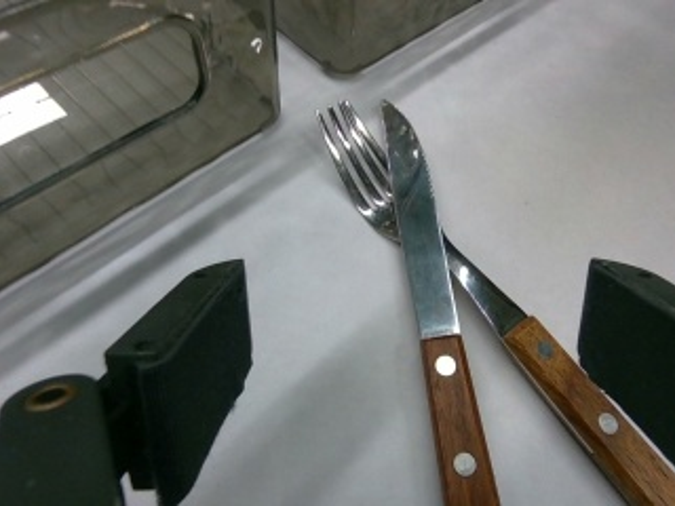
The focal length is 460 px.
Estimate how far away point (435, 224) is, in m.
0.16
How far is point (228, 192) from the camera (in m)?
0.17
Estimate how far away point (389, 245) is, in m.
0.17
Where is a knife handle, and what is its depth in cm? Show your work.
Position in the image: (463, 452)
Opposite edges: (432, 428), (480, 417)
Span in pixels = √((480 - 432)² + (428 - 417)²) = 49 px
Actual span ≈ 1.4 cm
Distance = focal length × actual span / span in pixels = 460 × 1.4 / 49 = 13.1 cm
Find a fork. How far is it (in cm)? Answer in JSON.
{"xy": [625, 456], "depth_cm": 12.9}
